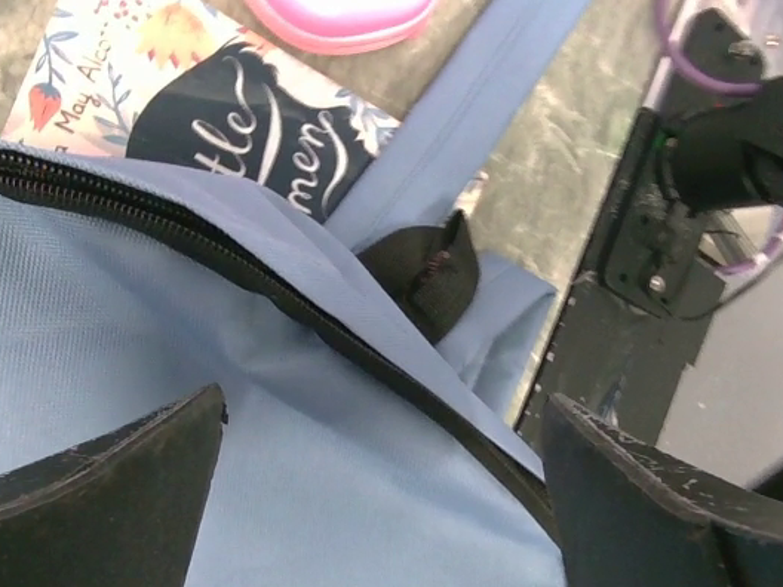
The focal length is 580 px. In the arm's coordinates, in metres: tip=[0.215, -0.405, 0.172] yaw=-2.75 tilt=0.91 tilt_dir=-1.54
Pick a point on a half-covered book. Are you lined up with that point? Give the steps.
Half-covered book: at (264, 122)
Where the gripper would land if lowered straight down: (331, 380)
Gap right in the image ≈ -0.006 m
Gap up in the image ≈ 0.103 m
Image right, in the arm's axes = (cos(yaw), sin(yaw)) = (cos(-2.75), sin(-2.75)) = (-0.924, -0.382)
Image up, in the arm's axes = (-sin(yaw), cos(yaw)) = (0.382, -0.924)
Move = gap right * image right + gap up * image up = -0.006 * (-0.924, -0.382) + 0.103 * (0.382, -0.924) = (0.045, -0.093) m
New position = tip + move = (0.215, -0.405) + (0.045, -0.093) = (0.260, -0.498) m
Distance to move = sqrt(0.045^2 + (-0.093)^2) = 0.103 m
Lined up (within 0.02 m)? 0.103 >= 0.02, so no
